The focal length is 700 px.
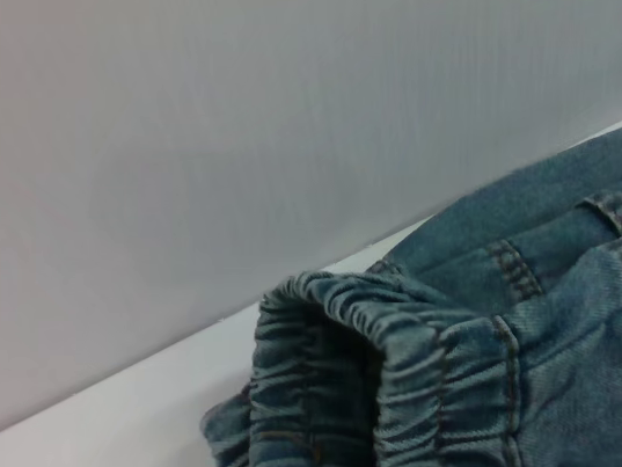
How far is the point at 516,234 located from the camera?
276 mm

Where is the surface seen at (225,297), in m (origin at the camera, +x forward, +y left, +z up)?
(0.284, 0.035, -0.026)

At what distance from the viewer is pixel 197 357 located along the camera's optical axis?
0.917 feet

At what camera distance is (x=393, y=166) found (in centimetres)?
28.1

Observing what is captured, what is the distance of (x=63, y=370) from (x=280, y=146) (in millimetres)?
120

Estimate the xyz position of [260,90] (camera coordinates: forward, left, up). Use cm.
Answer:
(23.1, 1.7, 4.7)

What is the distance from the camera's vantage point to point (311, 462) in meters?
0.217

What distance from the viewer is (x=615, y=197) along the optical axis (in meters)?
0.273

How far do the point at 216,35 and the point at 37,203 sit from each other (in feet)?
0.250

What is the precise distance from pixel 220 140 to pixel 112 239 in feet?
0.166

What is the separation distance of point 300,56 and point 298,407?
0.113m

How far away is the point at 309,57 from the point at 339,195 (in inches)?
2.53

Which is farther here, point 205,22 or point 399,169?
point 399,169

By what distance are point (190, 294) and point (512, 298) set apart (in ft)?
0.396

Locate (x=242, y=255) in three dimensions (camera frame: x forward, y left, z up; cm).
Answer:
(27.4, 2.7, -0.9)

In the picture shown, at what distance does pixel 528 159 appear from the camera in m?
0.318

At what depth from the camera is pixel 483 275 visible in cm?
26.3

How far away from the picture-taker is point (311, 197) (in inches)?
10.69

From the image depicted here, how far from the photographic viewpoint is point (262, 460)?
0.215 metres
